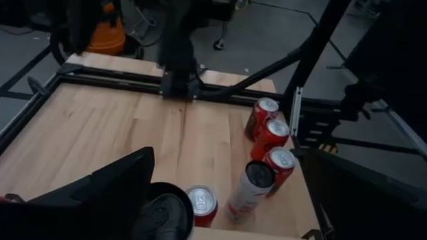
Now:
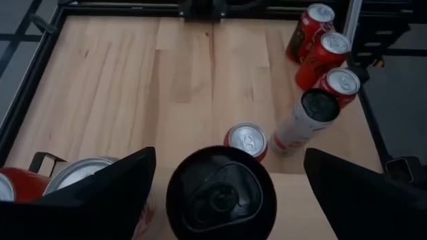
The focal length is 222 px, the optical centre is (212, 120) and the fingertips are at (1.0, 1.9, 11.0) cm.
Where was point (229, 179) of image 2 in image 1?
[165, 205]
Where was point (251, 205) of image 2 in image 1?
[176, 222]
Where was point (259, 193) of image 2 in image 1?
[183, 215]
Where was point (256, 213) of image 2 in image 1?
[181, 227]
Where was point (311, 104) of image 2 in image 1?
[254, 173]
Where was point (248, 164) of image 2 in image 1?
[179, 196]
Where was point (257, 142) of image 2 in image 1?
[208, 203]
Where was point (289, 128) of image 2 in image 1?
[239, 194]
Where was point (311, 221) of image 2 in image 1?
out of view
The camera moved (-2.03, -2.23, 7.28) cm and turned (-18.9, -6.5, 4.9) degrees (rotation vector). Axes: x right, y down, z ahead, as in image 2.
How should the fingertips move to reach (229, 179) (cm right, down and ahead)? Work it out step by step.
Match in image 1: (165, 205)
Lens distortion: small
Without the rotation = (165, 205) rotated by (18.9, 6.5, -4.9) degrees = (197, 130)
Parallax in y = 130 − 179 = -49 px
Pixels from centre = 130 − 120 = 10 px
Depth = (focal length × move down − pixels from centre × move ahead) / parallax = (222 × (-2.23) − 10 × 7.28) / (-49) = (-495.06 − 72.8) / (-49) = -567.86 / (-49) = 11.6 cm
Right of the camera = (x − centre x) × depth / focal length = (229 − 212) × 11.6 / 222 = 0.9 cm
Down from the camera = (y − centre y) × depth / focal length = (179 − 120) × 11.6 / 222 = 3.1 cm
From the fingertips = (right, down, depth) − fingertips = (0.9, 3.1, 11.6) − (1.0, 1.9, 11.0) = (-0.1, 1.2, 0.6) cm
Between the fingers? maybe
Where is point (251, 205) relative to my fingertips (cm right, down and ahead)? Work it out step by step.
Match in image 1: (176, 222)
Lens distortion: small
Without the rotation = (176, 222) rotated by (18.9, 6.5, -4.9) degrees = (209, 143)
Parallax in y = 143 − 205 = -62 px
Pixels from centre = 143 − 120 = 23 px
Depth = (focal length × move down − pixels from centre × move ahead) / parallax = (222 × (-2.23) − 23 × 7.28) / (-62) = (-495.06 − 167.44) / (-62) = -662.5 / (-62) = 10.7 cm
Right of the camera = (x − centre x) × depth / focal length = (251 − 212) × 10.7 / 222 = 1.9 cm
Down from the camera = (y − centre y) × depth / focal length = (205 − 120) × 10.7 / 222 = 4.1 cm
From the fingertips = (right, down, depth) − fingertips = (1.9, 4.1, 10.7) − (1.0, 1.9, 11.0) = (0.9, 2.2, -0.3) cm
Between the fingers? no
